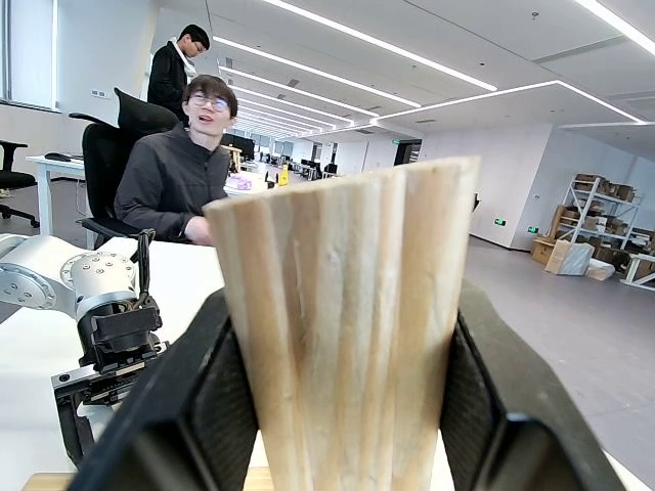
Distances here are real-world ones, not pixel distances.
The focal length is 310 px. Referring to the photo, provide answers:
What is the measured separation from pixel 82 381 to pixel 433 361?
28.4 cm

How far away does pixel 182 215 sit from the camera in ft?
3.399

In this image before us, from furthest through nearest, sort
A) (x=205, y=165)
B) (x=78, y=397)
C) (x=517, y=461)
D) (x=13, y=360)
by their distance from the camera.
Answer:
(x=205, y=165), (x=13, y=360), (x=78, y=397), (x=517, y=461)

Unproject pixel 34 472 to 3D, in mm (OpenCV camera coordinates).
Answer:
(-241, 167, 238)

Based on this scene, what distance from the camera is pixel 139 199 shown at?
101.8 centimetres

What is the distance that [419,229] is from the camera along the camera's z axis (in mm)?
59

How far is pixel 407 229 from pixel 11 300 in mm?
417

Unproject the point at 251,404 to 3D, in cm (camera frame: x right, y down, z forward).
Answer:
(-2.1, 3.3, 7.2)

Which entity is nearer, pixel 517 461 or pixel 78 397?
pixel 517 461

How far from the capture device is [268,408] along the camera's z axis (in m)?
0.070

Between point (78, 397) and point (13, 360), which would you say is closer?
point (78, 397)

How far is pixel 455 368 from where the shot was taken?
64mm

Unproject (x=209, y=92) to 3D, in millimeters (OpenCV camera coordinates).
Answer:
(-427, -547, 1016)

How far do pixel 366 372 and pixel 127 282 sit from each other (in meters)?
0.328

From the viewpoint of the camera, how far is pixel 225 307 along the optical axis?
0.233ft

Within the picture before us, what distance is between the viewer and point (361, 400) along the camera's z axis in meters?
0.068

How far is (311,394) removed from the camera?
0.222ft

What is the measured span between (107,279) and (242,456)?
0.310 m

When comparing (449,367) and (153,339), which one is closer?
(449,367)

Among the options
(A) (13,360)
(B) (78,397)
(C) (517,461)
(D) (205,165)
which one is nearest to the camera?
(C) (517,461)

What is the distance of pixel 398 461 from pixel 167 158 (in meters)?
1.178

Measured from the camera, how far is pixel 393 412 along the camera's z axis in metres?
0.069

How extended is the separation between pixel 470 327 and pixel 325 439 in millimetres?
41
